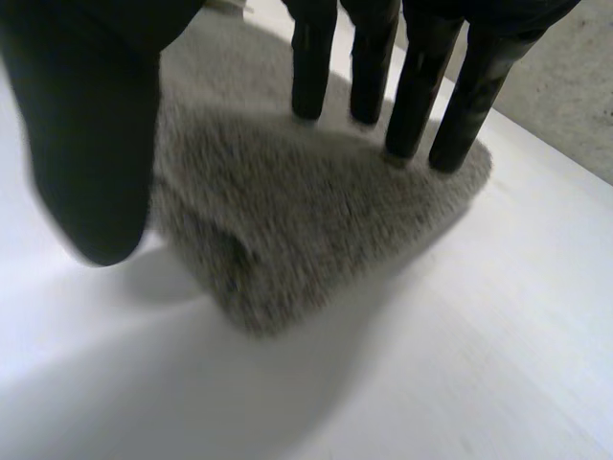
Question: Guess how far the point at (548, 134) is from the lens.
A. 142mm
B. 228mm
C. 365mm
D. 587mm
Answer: D

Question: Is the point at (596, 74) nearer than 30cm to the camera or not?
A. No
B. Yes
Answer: A

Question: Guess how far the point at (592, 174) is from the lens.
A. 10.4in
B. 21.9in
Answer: B

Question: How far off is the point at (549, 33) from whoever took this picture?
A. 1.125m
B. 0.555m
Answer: B

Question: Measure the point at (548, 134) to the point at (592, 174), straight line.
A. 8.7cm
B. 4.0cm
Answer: A

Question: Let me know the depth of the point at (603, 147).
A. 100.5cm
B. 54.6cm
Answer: B

